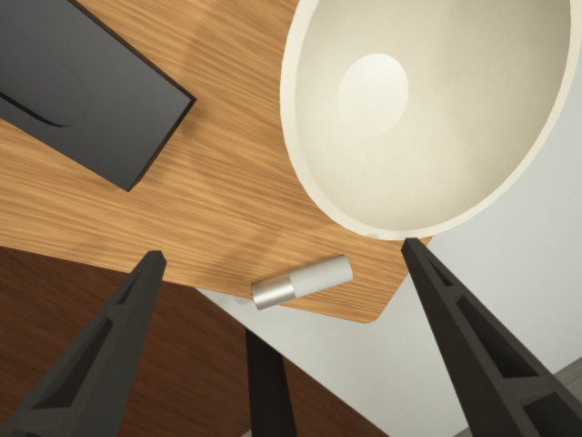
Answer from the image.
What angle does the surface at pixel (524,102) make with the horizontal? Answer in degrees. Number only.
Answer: 69
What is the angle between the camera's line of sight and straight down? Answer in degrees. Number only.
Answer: 27
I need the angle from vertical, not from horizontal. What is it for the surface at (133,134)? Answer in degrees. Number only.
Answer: 90
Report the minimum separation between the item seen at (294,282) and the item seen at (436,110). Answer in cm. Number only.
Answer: 4.8
